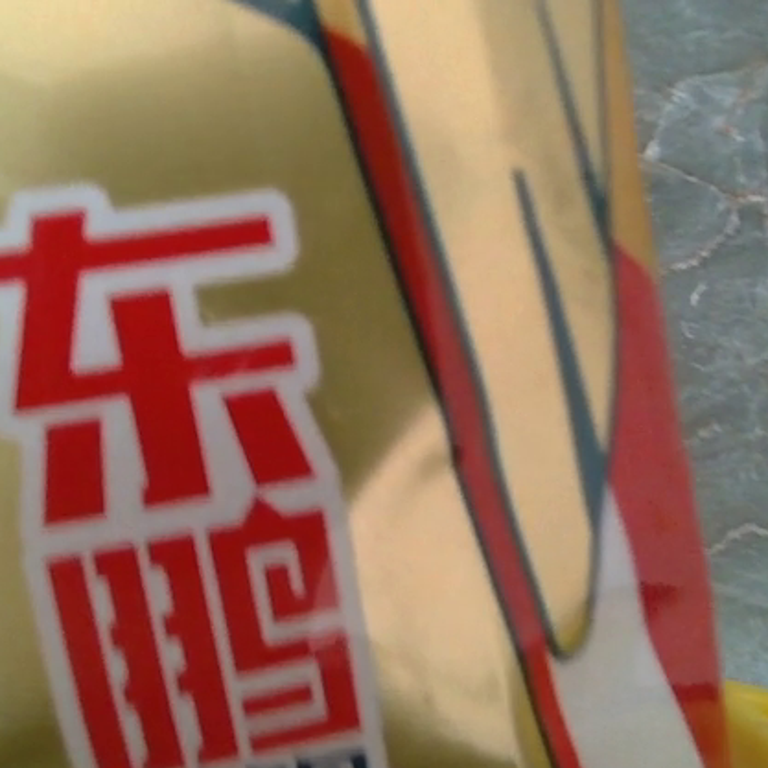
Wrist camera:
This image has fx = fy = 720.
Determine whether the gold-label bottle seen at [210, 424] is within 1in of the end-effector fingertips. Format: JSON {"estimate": false}
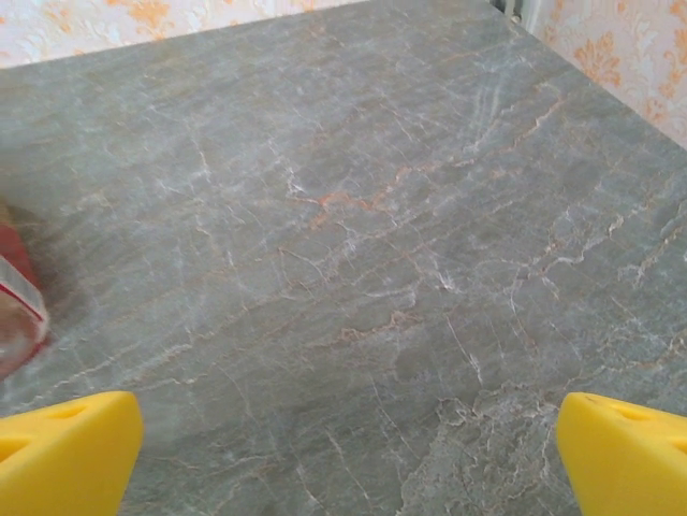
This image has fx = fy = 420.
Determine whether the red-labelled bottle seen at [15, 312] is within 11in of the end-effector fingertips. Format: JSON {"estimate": true}
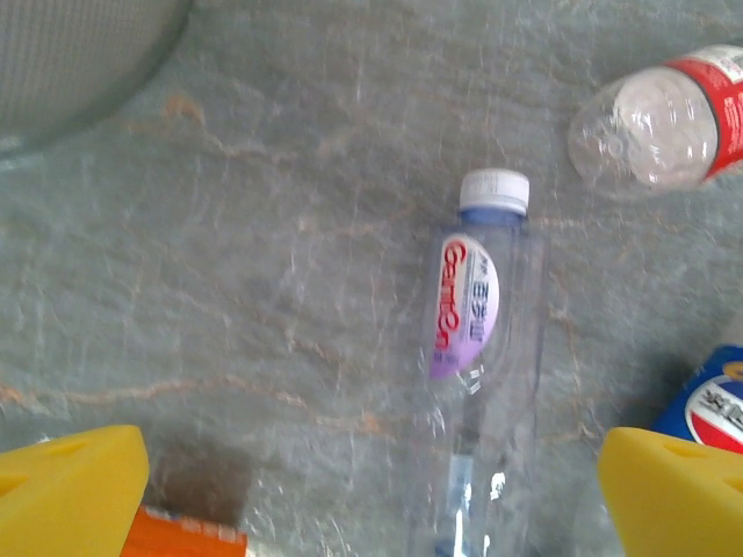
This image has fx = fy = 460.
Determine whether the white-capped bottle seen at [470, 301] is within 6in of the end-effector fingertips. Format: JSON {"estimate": true}
